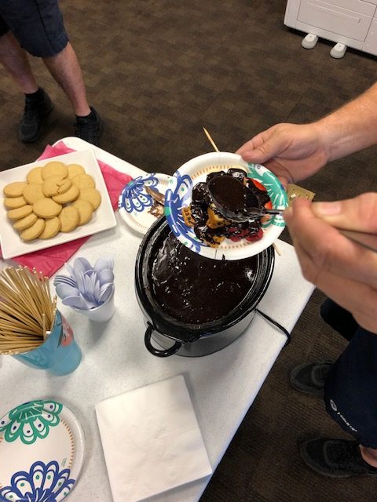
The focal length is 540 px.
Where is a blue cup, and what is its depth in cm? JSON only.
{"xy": [55, 351], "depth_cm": 88.7}
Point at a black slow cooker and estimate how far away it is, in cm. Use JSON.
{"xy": [209, 293], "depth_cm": 94.0}
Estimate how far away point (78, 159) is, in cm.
122.8
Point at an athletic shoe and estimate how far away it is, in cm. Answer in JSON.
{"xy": [34, 118], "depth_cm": 202.0}
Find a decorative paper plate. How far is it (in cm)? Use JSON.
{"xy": [199, 175], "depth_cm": 100.8}
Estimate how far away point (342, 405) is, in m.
1.09
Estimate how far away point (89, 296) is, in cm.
94.9
